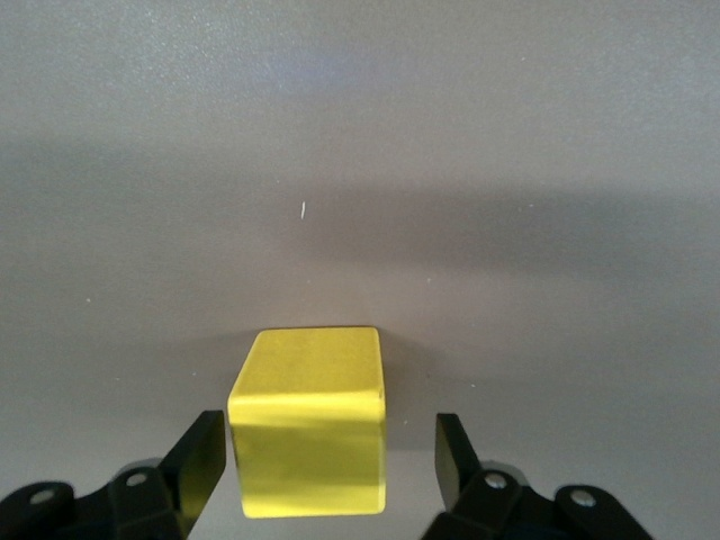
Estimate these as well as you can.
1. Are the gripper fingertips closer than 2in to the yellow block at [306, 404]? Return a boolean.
true
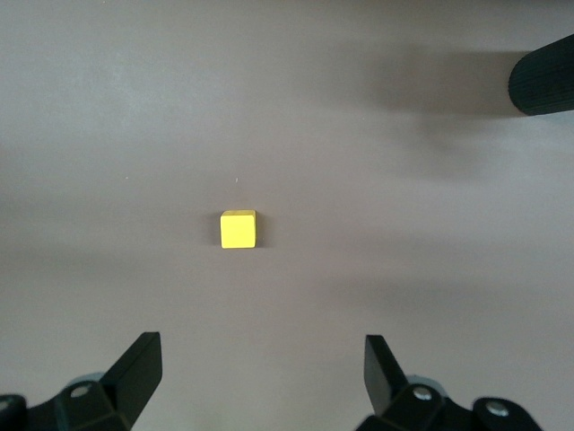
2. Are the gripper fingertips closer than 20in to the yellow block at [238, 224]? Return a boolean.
true
